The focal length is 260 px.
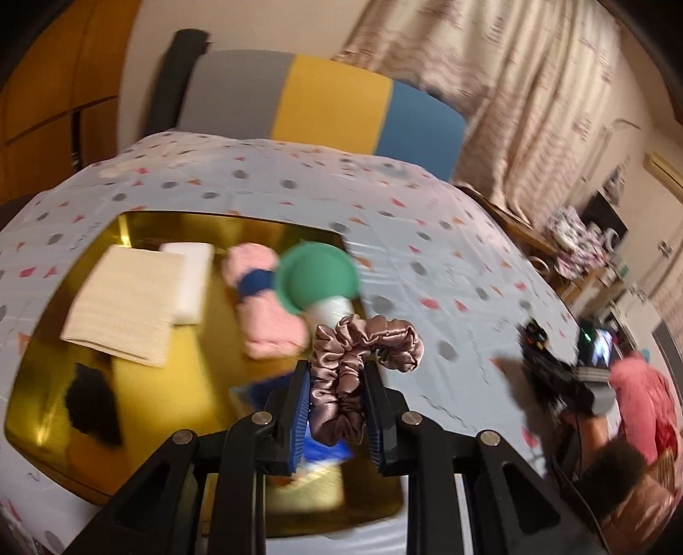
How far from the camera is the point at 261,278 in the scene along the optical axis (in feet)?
0.729

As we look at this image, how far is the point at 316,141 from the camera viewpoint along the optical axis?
0.820 metres

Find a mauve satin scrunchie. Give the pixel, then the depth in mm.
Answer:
[348,377], 108 mm

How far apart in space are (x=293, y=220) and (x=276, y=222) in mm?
120

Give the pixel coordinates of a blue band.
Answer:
[256,283]

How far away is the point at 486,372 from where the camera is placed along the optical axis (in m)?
0.285

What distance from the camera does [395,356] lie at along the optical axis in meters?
0.118

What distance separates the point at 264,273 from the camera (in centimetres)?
22.7

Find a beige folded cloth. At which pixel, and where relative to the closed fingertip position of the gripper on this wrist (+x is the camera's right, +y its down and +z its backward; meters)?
(124, 299), offset (-0.155, -0.034, -0.016)

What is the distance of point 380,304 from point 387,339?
0.196 metres

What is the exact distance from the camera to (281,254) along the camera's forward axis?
0.298m

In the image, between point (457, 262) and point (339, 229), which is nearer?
point (339, 229)

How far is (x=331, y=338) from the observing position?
0.378 feet

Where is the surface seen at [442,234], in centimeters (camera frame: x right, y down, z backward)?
(23.3, -13.9, -53.0)

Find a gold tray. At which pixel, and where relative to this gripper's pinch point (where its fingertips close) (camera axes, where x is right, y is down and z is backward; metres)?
[141, 226], offset (-0.232, -0.120, -0.112)

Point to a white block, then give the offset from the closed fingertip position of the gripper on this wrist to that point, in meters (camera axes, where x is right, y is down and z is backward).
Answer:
[190,278], offset (-0.134, -0.053, -0.085)

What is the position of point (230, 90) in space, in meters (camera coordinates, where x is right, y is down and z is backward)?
(-0.371, -0.730, -0.653)

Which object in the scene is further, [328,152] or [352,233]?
[328,152]

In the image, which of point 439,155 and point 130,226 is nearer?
point 130,226

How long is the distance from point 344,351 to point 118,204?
1.443 feet

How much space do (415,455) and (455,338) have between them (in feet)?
0.934

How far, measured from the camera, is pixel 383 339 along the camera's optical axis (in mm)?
114
